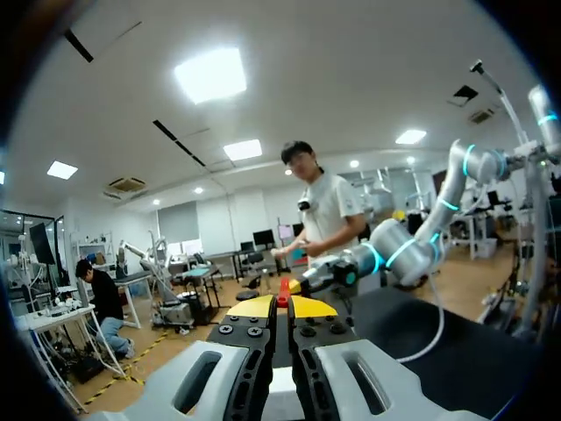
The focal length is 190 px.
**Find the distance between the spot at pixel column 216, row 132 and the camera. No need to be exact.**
2.3 metres

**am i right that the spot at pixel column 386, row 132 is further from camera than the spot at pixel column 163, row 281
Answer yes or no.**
Yes

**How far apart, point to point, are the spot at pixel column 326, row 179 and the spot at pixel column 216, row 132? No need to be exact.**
2.0 metres

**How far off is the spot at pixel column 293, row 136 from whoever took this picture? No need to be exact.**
2.9 metres

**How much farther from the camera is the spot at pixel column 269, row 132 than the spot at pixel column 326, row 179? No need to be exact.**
1.7 metres

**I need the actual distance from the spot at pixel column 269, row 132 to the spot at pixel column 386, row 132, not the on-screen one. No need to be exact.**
2.3 metres

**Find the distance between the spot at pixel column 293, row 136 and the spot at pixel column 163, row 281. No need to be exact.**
3.0 metres

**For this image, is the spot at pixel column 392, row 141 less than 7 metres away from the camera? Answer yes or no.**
Yes

